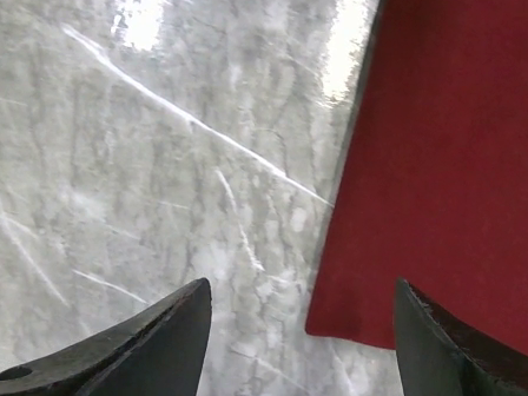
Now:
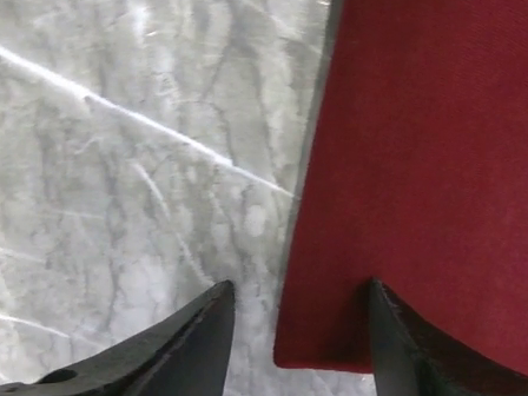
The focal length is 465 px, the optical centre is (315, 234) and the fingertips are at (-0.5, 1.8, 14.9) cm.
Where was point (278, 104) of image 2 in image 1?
[321, 136]
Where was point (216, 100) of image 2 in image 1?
[279, 130]
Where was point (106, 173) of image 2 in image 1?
[196, 176]
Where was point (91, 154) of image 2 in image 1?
[188, 161]
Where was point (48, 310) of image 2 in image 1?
[135, 279]
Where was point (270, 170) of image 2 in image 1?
[312, 182]
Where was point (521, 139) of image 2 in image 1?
[490, 167]
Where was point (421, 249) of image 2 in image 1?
[420, 249]
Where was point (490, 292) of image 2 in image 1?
[475, 287]
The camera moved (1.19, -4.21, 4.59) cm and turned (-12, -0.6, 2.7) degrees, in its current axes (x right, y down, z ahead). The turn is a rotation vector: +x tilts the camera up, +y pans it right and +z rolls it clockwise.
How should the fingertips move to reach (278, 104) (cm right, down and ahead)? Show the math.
Match in image 1: (321, 136)
Lens distortion: small
Without the rotation = (321, 136) rotated by (12, 0.6, -2.7) degrees = (319, 28)
Shift in y = 28 − 104 = -76 px
Pixels from centre = 28 − 234 = -206 px
Depth = (focal length × move down − pixels from centre × move ahead) / shift = (465 × (-4.21) − (-206) × 4.59) / (-76) = (-1957.65 − (-945.54)) / (-76) = -1012.11 / (-76) = 13.3 cm
Right of the camera = (x − centre x) × depth / focal length = (278 − 315) × 13.3 / 465 = -1.1 cm
Down from the camera = (y − centre y) × depth / focal length = (104 − 234) × 13.3 / 465 = -3.7 cm
Offset = (right, down, depth) − fingertips = (-1.1, -3.7, 13.3) − (-0.5, 1.8, 14.9) = (-0.6, -5.5, -1.6) cm
If I closed now, would that point be between the fingertips? no
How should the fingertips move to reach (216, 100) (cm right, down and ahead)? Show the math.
Match in image 1: (279, 130)
Lens distortion: small
Without the rotation = (279, 130) rotated by (12, 0.6, -2.7) degrees = (274, 23)
Shift in y = 23 − 100 = -77 px
Pixels from centre = 23 − 234 = -211 px
Depth = (focal length × move down − pixels from centre × move ahead) / shift = (465 × (-4.21) − (-211) × 4.59) / (-77) = (-1957.65 − (-968.49)) / (-77) = -989.16 / (-77) = 12.8 cm
Right of the camera = (x − centre x) × depth / focal length = (216 − 315) × 12.8 / 465 = -2.7 cm
Down from the camera = (y − centre y) × depth / focal length = (100 − 234) × 12.8 / 465 = -3.7 cm
Offset = (right, down, depth) − fingertips = (-2.7, -3.7, 12.8) − (-0.5, 1.8, 14.9) = (-2.2, -5.5, -2.1) cm
If I closed now, would that point be between the fingertips? no
